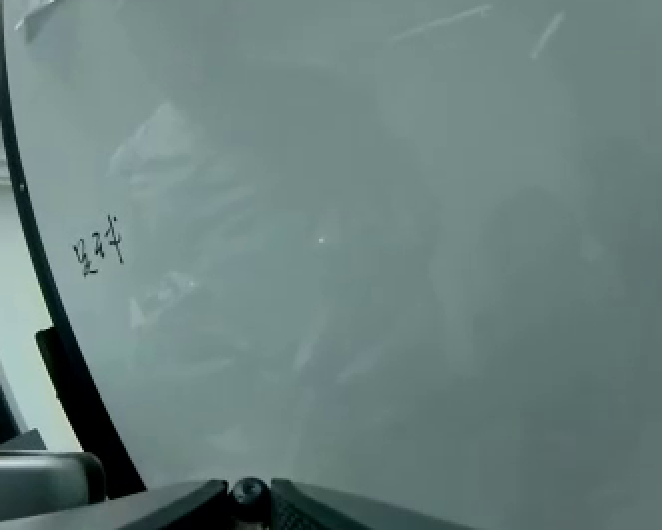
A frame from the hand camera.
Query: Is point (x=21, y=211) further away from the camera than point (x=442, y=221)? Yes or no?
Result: Yes
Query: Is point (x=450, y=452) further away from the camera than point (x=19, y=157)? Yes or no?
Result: No
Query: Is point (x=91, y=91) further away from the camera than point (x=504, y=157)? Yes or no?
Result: Yes
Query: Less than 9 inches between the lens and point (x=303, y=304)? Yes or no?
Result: Yes
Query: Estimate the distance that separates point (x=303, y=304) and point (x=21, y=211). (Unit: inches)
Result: 9.5 inches
